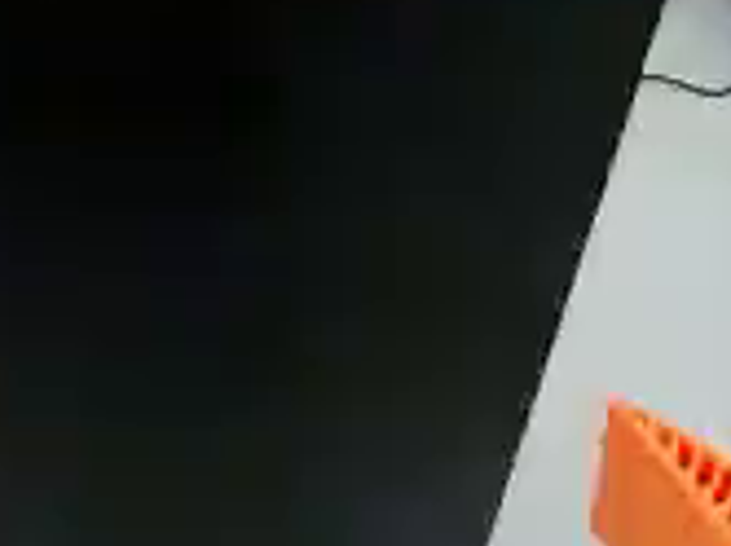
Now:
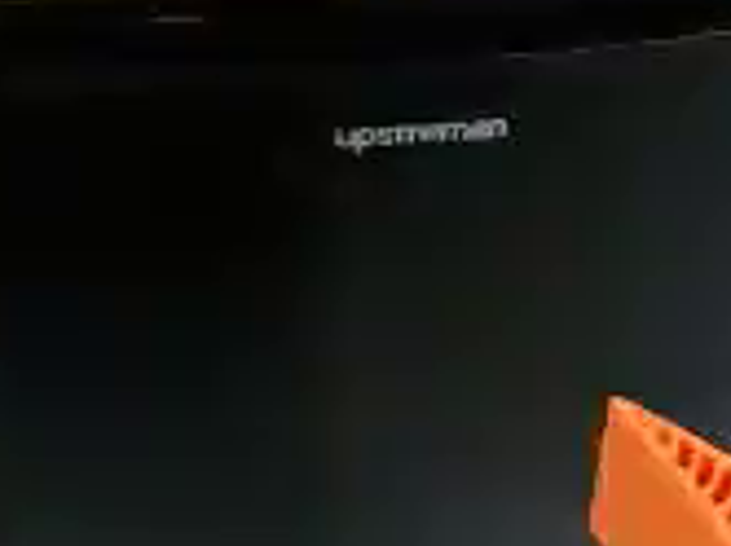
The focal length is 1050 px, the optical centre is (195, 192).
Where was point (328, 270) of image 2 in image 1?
[186, 98]
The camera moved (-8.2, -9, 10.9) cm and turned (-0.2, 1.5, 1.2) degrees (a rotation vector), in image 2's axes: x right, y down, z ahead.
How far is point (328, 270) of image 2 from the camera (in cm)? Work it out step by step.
In image 1: (186, 98)
Lens distortion: small
With the camera's turn undone = (186, 98) rotated by (0.2, -1.5, -1.2) degrees = (156, 95)
Shift in y = 95 - 270 = -175 px
Pixels from centre = 95 - 192 = -97 px
Depth = (focal length × move down - pixels from centre × move ahead) / shift = (1050 × (-9) - (-97) × 10.9) / (-175) = (-9450 - (-1057.3)) / (-175) = -8392.7 / (-175) = 48.0 cm
